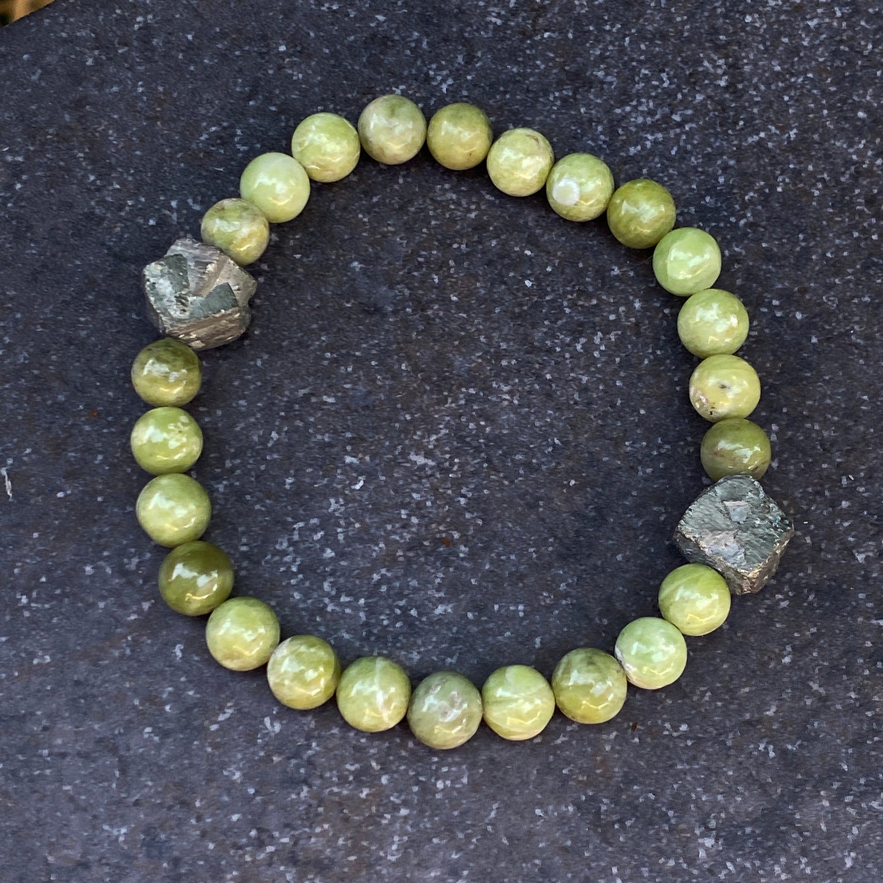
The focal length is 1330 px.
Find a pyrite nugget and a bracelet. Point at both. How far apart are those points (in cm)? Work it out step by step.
Pyrite nugget: pixel (736, 533), depth ≈ 14.4 cm
Bracelet: pixel (220, 317), depth ≈ 14.8 cm
Gap in the image plane ≈ 6.1 cm
Depth gap = 14.8 - 14.4 = 0.4 cm
Straight-line distance = √(gap in the image plane² + depth gap²) = √(6.1² + 0.4²) = 6.1 cm
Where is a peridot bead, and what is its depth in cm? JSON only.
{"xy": [517, 702], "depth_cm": 14.3}
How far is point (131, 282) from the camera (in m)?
0.155
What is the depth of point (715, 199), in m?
0.158
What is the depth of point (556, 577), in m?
0.151
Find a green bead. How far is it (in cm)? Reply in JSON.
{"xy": [195, 578], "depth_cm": 14.4}
